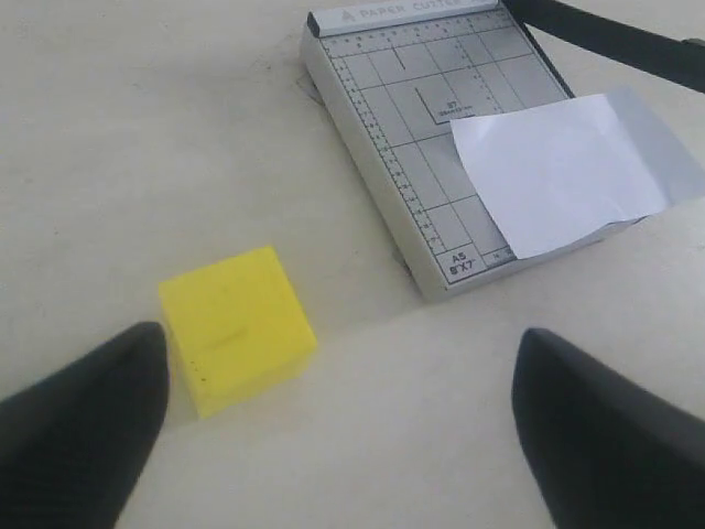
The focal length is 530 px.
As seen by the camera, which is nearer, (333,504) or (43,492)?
(43,492)

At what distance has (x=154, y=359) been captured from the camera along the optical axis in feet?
0.360

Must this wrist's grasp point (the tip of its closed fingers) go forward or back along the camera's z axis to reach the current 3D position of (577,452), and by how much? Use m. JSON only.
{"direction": "back", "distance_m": 0.027}

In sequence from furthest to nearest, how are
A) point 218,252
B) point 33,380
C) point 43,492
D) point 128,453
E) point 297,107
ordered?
1. point 297,107
2. point 218,252
3. point 33,380
4. point 128,453
5. point 43,492

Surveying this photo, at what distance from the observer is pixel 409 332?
34.2 centimetres

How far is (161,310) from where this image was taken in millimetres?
313

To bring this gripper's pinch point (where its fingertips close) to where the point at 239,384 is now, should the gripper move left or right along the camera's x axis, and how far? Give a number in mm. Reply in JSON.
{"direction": "left", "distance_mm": 49}

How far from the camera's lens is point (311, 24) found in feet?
1.261

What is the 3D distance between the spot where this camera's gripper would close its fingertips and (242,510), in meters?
0.201

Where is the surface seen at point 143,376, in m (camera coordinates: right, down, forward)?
(-0.039, 0.027, 0.105)

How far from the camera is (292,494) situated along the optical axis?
0.943 feet

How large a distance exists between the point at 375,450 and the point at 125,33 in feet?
1.108

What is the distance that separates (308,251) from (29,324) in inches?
6.47

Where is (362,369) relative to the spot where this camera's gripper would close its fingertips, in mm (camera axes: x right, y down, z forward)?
(11, 50, 203)

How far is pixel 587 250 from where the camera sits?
403mm

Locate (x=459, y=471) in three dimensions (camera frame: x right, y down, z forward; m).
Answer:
(0.067, 0.134, 0.313)

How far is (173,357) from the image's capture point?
0.996ft

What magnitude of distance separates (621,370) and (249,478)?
0.255 meters

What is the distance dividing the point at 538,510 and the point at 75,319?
0.945ft

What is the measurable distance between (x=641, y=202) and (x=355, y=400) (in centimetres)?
25.0

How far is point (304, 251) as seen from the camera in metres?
0.350

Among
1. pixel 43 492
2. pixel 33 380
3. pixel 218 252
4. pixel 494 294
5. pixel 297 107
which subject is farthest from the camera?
pixel 297 107

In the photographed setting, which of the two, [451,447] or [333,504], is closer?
[333,504]

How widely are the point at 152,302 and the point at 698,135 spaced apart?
19.16 inches

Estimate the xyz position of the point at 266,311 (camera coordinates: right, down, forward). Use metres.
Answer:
(-0.039, 0.035, 0.265)

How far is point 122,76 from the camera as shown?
0.377m

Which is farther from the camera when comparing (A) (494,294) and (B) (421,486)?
(A) (494,294)
